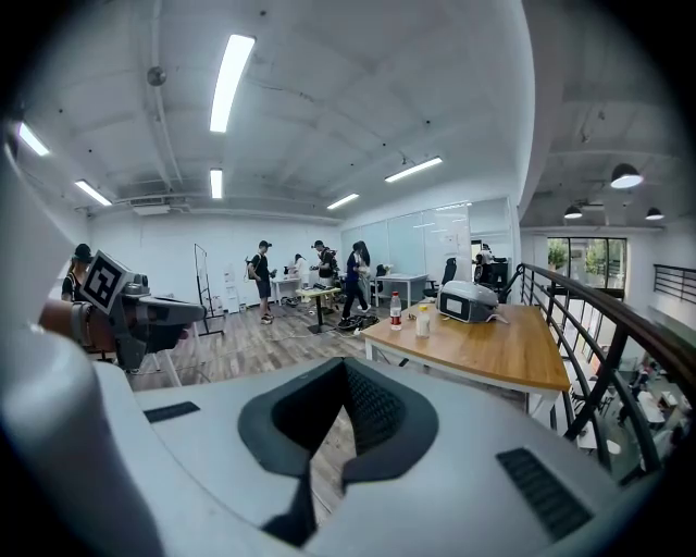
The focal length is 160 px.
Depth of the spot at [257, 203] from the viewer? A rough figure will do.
approximately 14 feet

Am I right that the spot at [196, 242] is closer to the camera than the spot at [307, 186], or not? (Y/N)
Y

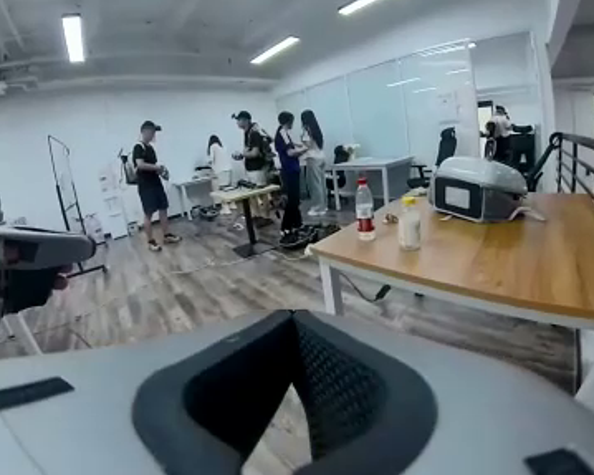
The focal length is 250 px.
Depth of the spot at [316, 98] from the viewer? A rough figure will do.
approximately 15 feet

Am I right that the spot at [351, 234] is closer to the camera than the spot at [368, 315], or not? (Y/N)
Y

